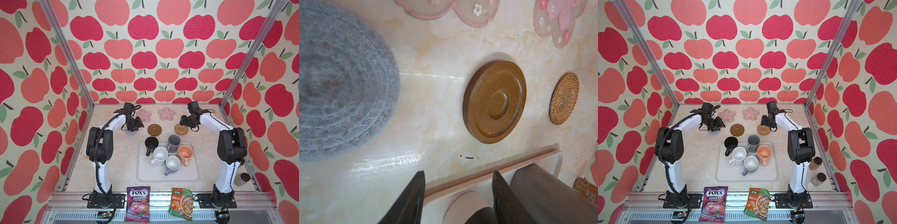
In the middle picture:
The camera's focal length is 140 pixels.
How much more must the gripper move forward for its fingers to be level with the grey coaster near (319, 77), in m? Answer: 0.034 m
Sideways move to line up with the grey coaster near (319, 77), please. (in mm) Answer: Left by 96 mm
